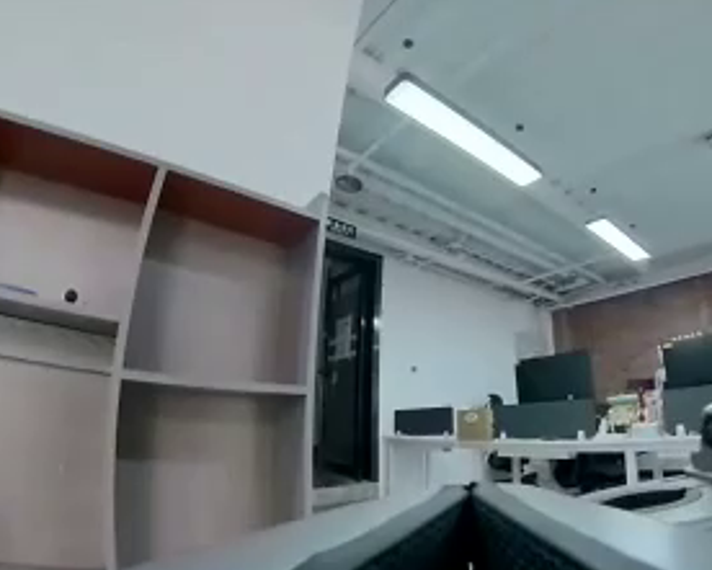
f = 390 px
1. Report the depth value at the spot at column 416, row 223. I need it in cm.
Roughly 388.1 cm from the viewpoint.
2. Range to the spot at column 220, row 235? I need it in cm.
It's 70.1 cm away.
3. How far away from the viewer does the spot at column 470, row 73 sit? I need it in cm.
Its depth is about 208.2 cm.
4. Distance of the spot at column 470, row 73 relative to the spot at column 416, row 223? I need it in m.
Looks like 1.908 m.
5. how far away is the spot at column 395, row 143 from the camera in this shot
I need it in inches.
Its depth is about 108.8 in.
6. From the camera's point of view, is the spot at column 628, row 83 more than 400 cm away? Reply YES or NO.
NO
